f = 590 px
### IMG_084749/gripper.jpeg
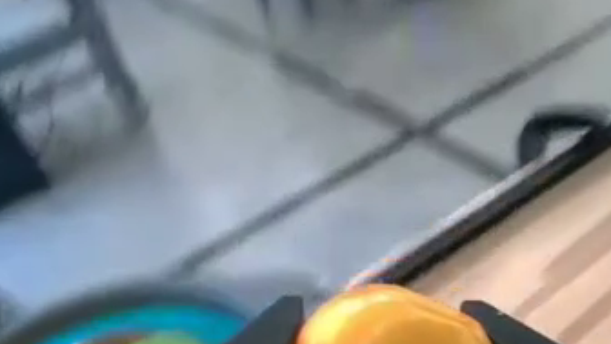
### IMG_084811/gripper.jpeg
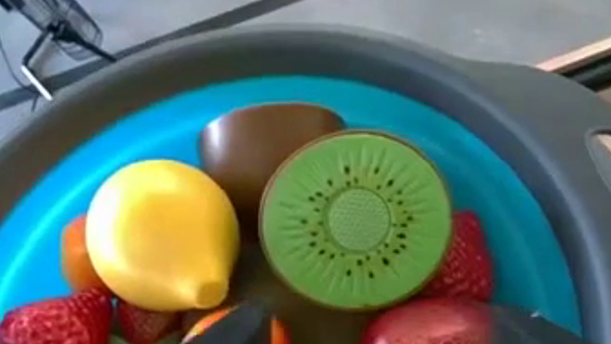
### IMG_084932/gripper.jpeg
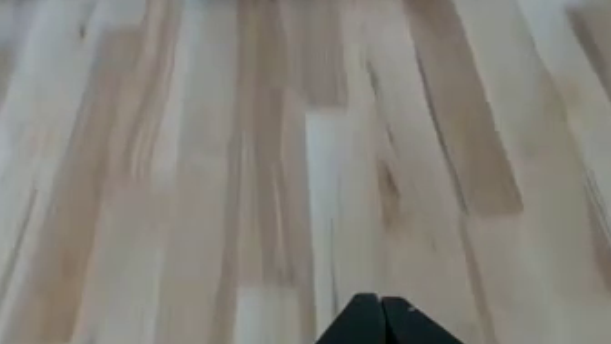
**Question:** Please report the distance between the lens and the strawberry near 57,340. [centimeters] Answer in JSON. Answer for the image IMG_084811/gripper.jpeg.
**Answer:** {"answer_cm": 16}

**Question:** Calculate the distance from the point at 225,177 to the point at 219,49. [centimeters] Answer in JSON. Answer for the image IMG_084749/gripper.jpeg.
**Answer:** {"answer_cm": 143}

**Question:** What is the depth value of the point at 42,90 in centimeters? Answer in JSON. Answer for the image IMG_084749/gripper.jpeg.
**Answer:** {"answer_cm": 320}

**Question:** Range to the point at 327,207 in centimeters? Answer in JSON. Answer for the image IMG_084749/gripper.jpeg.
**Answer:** {"answer_cm": 218}

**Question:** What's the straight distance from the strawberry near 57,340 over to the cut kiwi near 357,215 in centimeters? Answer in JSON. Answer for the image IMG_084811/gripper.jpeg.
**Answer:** {"answer_cm": 9}

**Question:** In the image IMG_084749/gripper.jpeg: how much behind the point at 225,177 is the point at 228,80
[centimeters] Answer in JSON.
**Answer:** {"answer_cm": 83}

